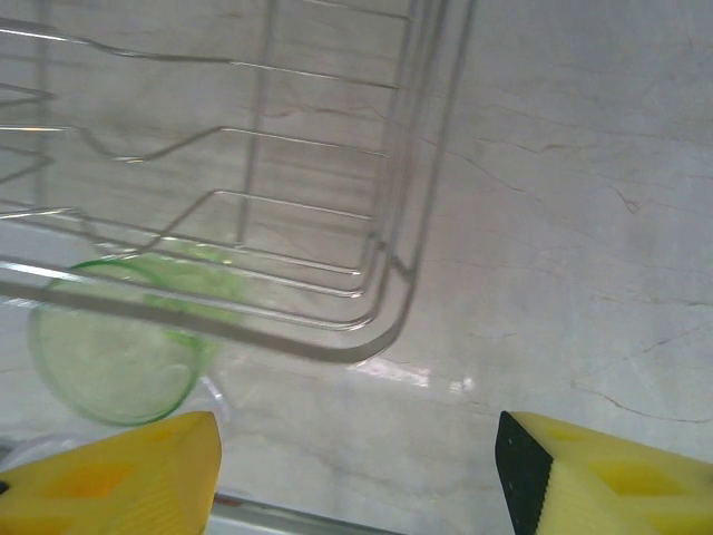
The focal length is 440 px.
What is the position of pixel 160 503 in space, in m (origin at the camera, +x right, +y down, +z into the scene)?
(-0.030, 0.036, 0.068)

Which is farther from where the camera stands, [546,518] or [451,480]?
[451,480]

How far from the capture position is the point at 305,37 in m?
0.221

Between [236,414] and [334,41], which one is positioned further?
[236,414]

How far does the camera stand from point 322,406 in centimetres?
26.3

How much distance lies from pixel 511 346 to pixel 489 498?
0.326ft

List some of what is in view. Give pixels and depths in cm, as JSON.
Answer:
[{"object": "green translucent tumbler", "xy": [111, 357], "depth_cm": 27.0}]

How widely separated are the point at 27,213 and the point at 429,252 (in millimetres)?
235

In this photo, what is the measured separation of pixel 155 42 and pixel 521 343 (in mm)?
256

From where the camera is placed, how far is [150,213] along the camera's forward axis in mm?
248

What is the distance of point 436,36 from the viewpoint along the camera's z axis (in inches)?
8.48

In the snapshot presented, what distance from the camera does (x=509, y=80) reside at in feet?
0.709

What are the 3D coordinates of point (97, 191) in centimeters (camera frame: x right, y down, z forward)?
(-14.5, -4.5, 24.9)

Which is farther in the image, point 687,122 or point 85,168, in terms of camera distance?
point 85,168

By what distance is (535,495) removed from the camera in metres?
0.075

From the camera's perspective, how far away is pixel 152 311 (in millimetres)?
261

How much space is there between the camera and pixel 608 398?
0.804 ft

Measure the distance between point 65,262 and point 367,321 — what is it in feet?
0.602
